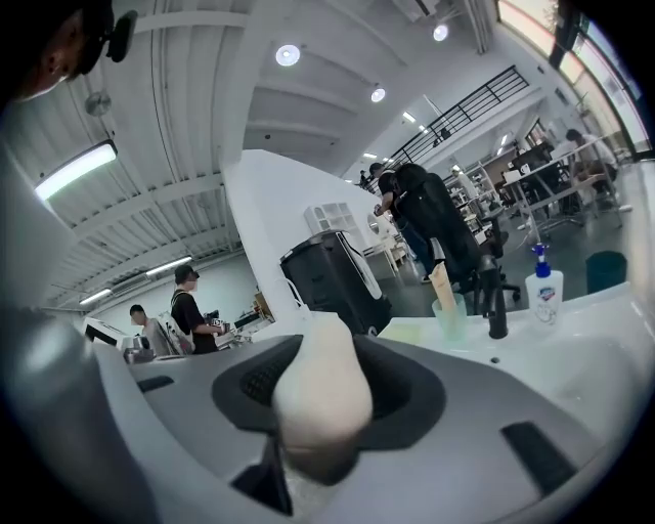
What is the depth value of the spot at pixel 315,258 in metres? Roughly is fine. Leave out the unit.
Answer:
1.2
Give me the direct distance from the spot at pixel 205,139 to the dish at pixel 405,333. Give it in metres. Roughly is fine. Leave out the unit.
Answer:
2.3
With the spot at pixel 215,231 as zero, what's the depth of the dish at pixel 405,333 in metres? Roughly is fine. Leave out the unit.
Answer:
-2.6
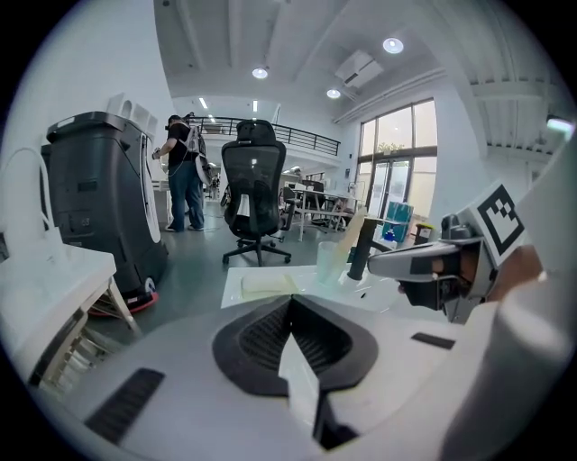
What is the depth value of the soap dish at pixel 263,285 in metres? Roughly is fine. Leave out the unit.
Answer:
0.3
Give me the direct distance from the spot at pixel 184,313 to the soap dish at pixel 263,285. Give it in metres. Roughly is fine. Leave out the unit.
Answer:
0.7
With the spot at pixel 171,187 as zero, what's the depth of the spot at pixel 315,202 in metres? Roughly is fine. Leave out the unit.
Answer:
0.8
